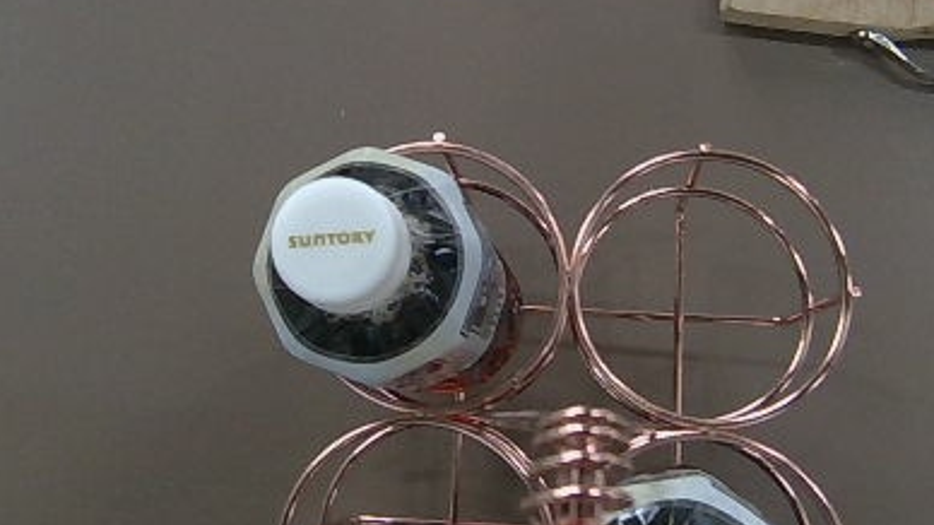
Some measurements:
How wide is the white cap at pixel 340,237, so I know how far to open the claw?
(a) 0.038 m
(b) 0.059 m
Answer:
a
